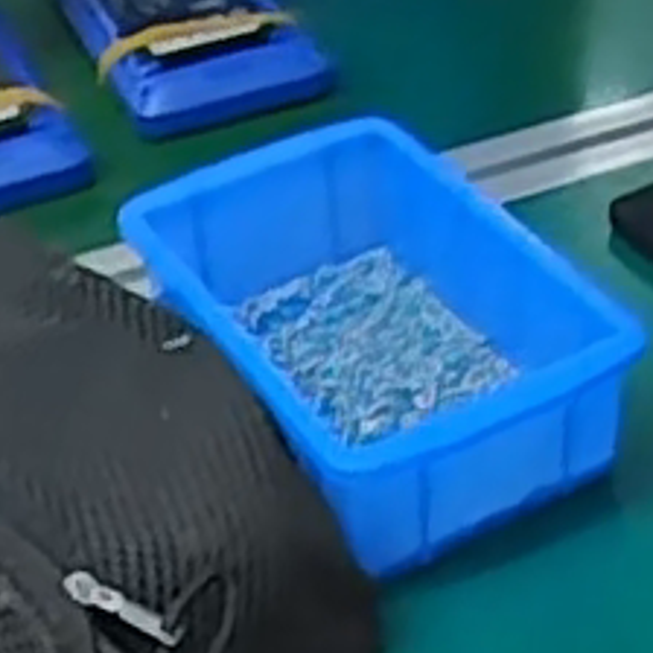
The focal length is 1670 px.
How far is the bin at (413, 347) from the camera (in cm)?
49.6
